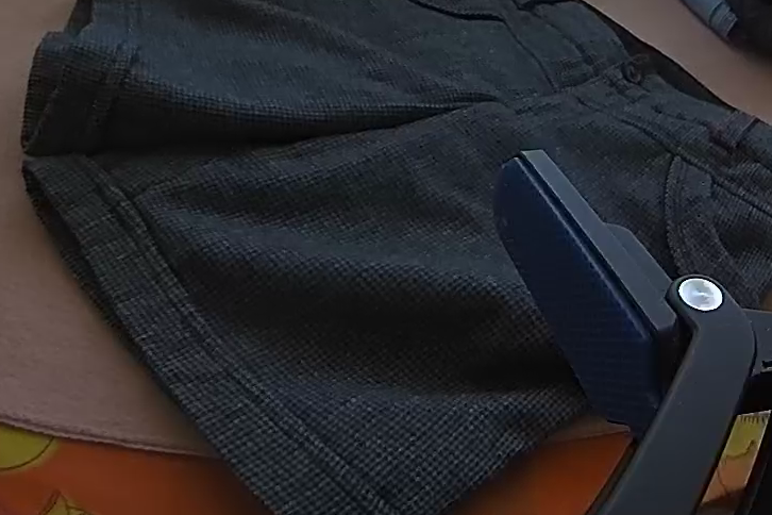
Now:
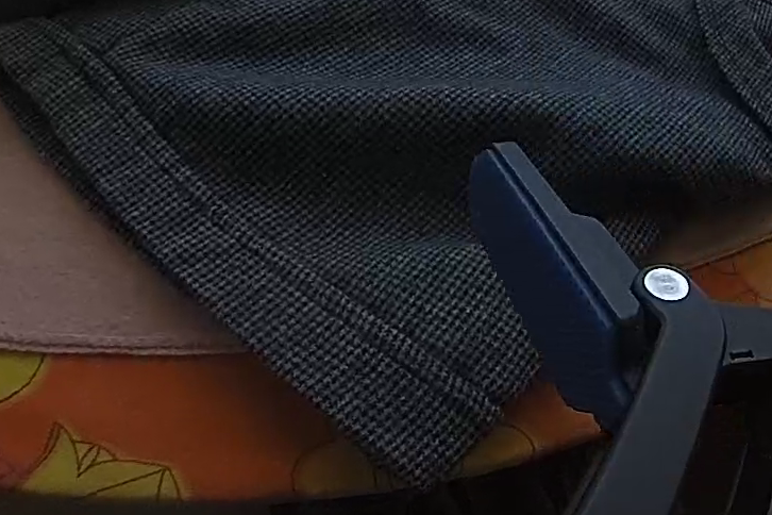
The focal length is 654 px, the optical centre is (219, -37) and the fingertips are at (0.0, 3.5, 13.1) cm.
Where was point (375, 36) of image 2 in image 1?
[369, 208]
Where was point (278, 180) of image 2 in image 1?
[267, 325]
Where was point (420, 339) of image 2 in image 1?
[357, 467]
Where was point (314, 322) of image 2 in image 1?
[275, 443]
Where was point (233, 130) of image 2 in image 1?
[235, 280]
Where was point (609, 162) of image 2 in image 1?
[546, 342]
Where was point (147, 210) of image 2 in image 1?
[154, 335]
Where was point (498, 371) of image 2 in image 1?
[415, 500]
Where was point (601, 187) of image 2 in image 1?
[534, 366]
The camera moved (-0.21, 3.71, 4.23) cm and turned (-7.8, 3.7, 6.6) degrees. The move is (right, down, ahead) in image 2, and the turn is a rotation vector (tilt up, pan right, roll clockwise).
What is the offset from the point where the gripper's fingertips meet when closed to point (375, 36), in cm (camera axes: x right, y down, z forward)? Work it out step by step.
Match in image 1: (369, 208)
Lens distortion: too large to triangulate
Depth by eye ≈ 26.1 cm
Right of the camera ≈ 6.4 cm
Down from the camera ≈ 3.0 cm
Offset = (right, down, depth) - fingertips = (6.4, 3.0, 26.1) - (0.0, 3.5, 13.1) = (6.4, -0.5, 13.0) cm
Between the fingers? no
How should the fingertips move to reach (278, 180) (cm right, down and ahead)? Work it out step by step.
Match in image 1: (267, 325)
Lens distortion: too large to triangulate
Depth by eye ≈ 21.4 cm
Right of the camera ≈ 2.0 cm
Down from the camera ≈ 7.4 cm
Offset = (right, down, depth) - fingertips = (2.0, 7.4, 21.4) - (0.0, 3.5, 13.1) = (2.0, 3.9, 8.3) cm
Between the fingers? no
